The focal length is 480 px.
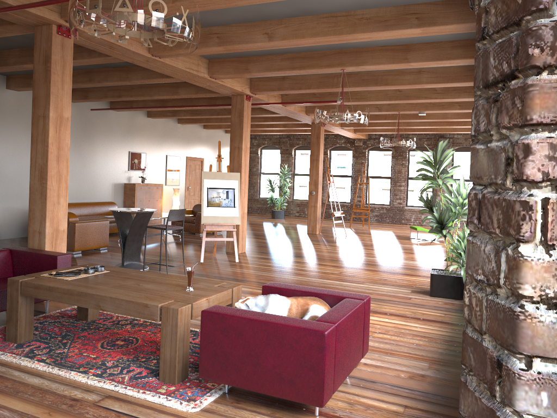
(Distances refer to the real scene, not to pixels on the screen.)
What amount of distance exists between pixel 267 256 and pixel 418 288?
3.18 m

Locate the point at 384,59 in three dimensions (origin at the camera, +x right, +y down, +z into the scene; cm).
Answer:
(148, -177, 672)

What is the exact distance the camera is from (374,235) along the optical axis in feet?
44.9

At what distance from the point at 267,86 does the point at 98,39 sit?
19.5ft

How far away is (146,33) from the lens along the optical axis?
3.28 meters

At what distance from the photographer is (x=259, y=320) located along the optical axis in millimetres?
2958

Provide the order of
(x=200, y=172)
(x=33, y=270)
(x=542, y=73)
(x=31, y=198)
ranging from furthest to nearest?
(x=200, y=172) → (x=31, y=198) → (x=33, y=270) → (x=542, y=73)

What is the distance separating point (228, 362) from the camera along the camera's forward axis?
3044 mm

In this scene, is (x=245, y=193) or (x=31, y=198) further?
(x=245, y=193)

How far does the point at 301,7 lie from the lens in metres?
5.36

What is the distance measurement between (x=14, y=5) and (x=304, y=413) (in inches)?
181

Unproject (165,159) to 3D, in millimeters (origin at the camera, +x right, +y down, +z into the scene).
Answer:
(-3490, -846, 14829)

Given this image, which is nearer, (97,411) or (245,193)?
(97,411)

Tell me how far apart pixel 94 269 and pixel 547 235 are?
14.0 ft

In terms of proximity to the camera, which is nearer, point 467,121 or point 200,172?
point 467,121

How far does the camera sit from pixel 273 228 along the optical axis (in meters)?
14.4

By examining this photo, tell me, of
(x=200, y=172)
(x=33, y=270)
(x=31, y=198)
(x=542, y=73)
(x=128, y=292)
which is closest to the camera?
(x=542, y=73)

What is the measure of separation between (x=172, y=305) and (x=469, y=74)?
623 cm

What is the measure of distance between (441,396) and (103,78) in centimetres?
783

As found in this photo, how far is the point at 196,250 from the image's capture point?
31.4 ft

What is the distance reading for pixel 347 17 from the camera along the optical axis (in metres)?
5.43

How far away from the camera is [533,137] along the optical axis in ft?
2.13

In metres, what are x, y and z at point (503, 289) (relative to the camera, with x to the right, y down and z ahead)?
(0.33, 0.15, 0.70)
